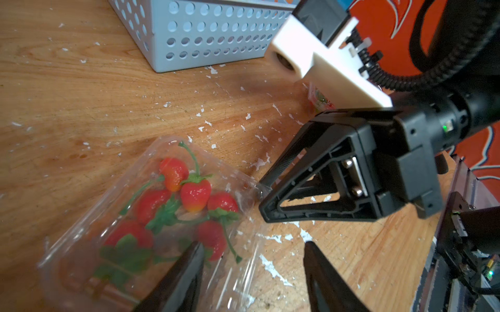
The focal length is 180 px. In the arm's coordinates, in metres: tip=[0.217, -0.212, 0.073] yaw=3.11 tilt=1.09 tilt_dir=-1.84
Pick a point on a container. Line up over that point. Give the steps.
Container: at (151, 224)
Spot straight below the gripper: (223, 256)
Offset right in the image ≈ -0.057 m
Offset up in the image ≈ 0.017 m
Image right, in the arm's axes = (cos(yaw), sin(yaw)) = (cos(3.11), sin(3.11)) = (-1.000, 0.032)
Image up, in the arm's axes = (-sin(yaw), cos(yaw)) = (-0.032, -1.000)
Move = offset right * image right + offset up * image up = -0.057 * (-1.000, 0.032) + 0.017 * (-0.032, -1.000) = (0.056, -0.019) m
Target = tip + move = (0.217, -0.212) + (0.056, -0.019) = (0.273, -0.231) m
Length of the move = sqrt(0.056^2 + (-0.019)^2) = 0.059 m
Lined up already (within 0.02 m)? 0.059 >= 0.02, so no
